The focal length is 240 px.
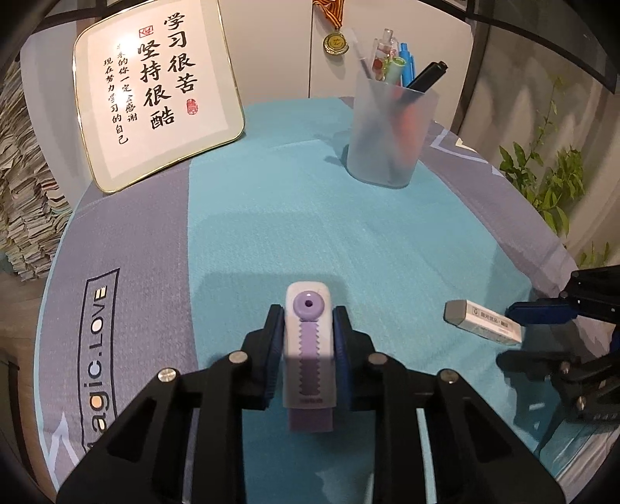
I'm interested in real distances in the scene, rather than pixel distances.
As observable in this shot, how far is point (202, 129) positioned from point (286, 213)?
0.158 m

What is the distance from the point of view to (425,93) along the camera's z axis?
13.1 cm

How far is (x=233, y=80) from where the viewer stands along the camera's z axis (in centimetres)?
21.5

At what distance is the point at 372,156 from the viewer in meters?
0.185

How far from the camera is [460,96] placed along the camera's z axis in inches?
22.36

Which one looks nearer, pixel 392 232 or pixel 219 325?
pixel 219 325

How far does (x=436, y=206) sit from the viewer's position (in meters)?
0.194

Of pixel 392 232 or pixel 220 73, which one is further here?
pixel 220 73

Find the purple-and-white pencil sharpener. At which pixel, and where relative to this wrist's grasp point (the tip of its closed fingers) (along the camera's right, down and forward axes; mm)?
(309,344), offset (-1, 7, -27)

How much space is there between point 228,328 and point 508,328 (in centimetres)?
17.5

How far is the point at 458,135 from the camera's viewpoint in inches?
28.48

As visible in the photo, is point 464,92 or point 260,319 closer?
point 260,319

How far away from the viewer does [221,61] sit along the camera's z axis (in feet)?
0.645

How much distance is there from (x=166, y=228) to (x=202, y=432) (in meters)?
0.162

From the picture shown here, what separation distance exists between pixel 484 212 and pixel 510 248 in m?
0.049

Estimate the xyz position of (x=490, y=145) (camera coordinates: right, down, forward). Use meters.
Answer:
(0.652, -0.391, 0.613)

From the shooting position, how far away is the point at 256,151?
237 millimetres

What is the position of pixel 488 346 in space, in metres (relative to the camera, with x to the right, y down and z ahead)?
(0.114, 0.060, 0.112)
